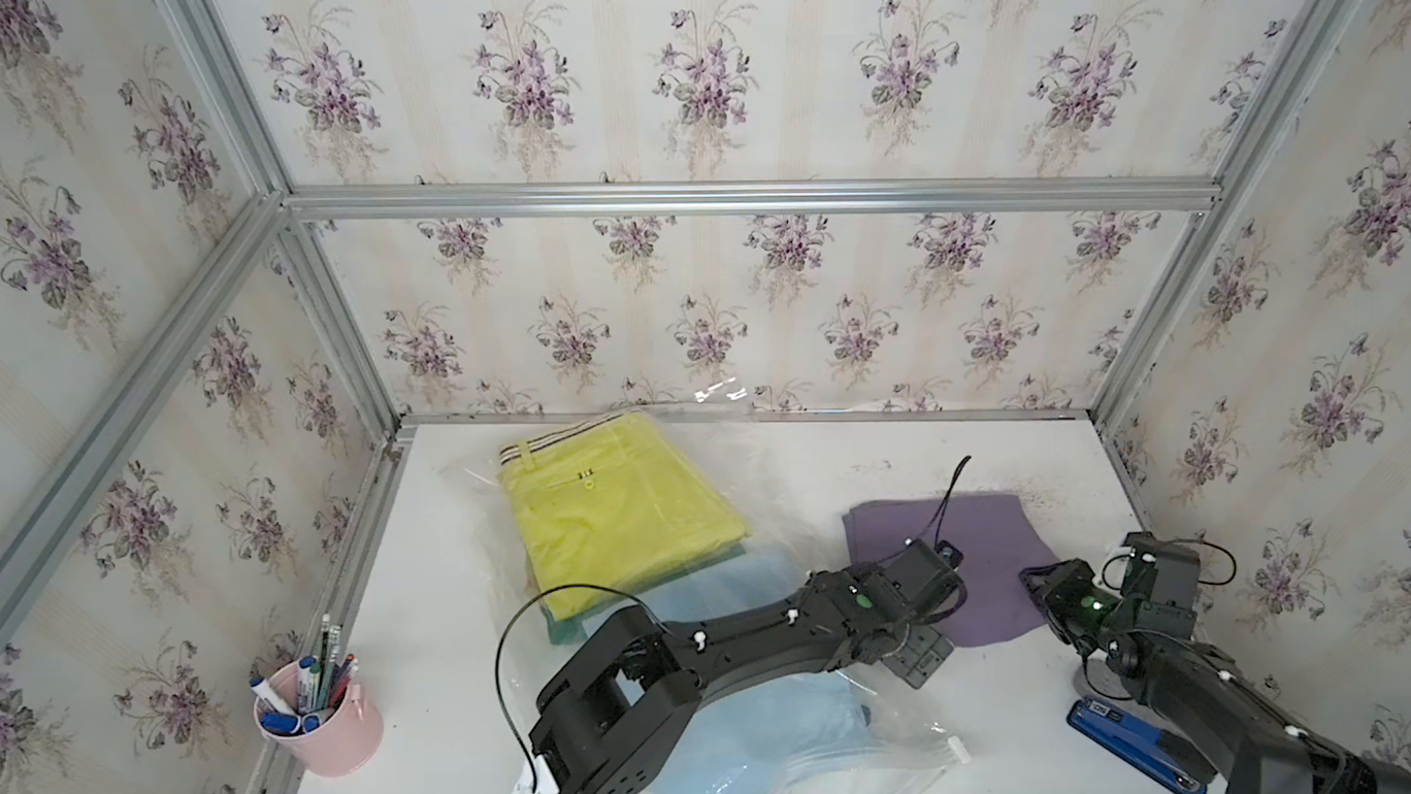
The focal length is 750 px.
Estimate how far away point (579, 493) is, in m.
1.02
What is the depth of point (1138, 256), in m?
1.05
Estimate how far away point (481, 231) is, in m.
1.02
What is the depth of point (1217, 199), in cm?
96.6
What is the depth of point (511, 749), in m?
0.56
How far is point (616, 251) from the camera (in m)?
1.05
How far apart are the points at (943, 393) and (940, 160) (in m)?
0.40
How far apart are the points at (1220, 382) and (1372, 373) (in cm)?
22.4
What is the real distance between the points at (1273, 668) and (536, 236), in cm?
109.4
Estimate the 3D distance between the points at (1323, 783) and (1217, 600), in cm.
62.6
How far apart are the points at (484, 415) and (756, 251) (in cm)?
52.8
